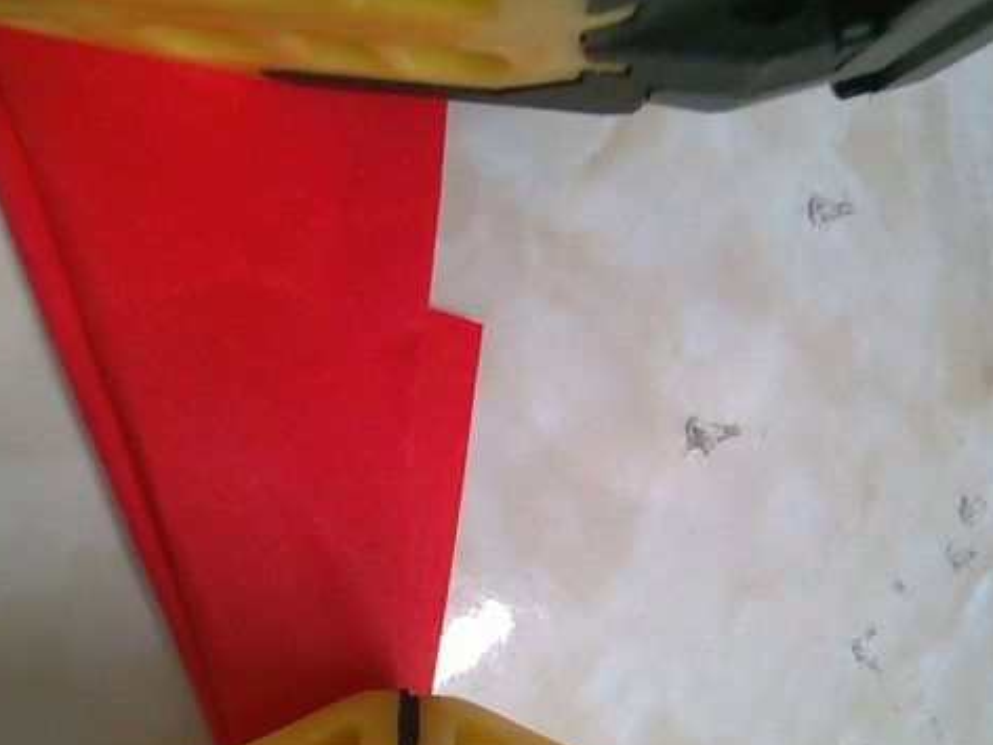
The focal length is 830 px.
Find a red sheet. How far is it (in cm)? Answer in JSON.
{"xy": [226, 234], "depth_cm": 8.8}
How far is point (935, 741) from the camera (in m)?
0.16
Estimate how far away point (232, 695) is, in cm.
8.7
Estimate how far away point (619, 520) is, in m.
0.12
